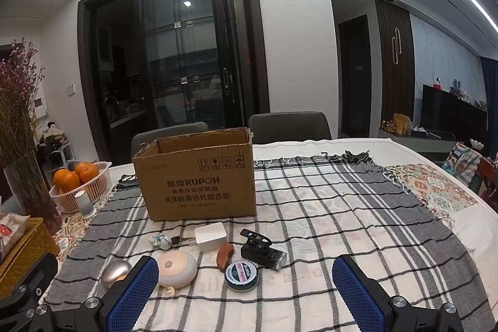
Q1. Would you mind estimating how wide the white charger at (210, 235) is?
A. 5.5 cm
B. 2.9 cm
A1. A

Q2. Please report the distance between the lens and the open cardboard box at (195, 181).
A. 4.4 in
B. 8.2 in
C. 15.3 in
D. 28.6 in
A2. C

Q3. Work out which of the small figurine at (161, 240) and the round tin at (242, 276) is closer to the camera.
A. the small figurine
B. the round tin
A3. B

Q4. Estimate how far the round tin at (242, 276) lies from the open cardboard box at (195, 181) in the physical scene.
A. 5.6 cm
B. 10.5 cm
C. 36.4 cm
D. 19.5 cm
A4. D

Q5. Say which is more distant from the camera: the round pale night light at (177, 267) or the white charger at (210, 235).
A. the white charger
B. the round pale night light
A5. A

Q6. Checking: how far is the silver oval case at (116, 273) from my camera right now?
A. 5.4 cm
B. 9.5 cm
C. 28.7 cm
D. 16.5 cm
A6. C

